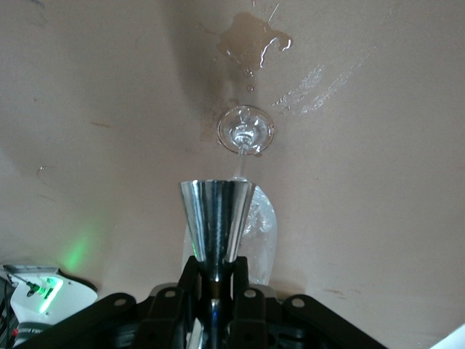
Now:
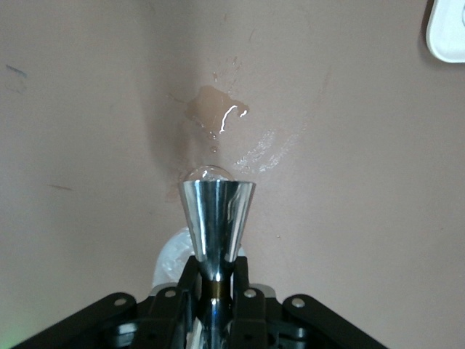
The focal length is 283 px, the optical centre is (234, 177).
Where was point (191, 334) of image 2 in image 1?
moved
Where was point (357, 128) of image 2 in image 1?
[430, 64]
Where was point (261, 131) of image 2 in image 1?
[305, 68]
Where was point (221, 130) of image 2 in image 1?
[260, 66]
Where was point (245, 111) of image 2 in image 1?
[288, 44]
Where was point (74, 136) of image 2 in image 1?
[104, 73]
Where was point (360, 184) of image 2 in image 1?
[418, 130]
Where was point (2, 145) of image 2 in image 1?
[39, 83]
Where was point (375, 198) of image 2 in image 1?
[434, 146]
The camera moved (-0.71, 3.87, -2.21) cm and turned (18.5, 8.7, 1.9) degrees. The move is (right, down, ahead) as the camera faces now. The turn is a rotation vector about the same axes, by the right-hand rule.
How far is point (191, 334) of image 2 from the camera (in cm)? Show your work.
Match in image 1: it moved, so can't triangulate
Depth ~ 13.3 cm
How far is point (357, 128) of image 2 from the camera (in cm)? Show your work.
Match in image 1: (430, 64)
Lens distortion: small
Corrected for the turn = (430, 64) rotated by (-18.5, -8.7, -1.9) degrees = (360, 161)
Shift in y = 161 - 128 = 33 px
Pixels from centre = 161 - 177 = -16 px
Depth = (focal length * move down - pixels from centre * move ahead) / shift = (283 * 3.87 - (-16) * (-2.21)) / 33 = (1095.21 - 35.36) / 33 = 1059.85 / 33 = 32.1 cm
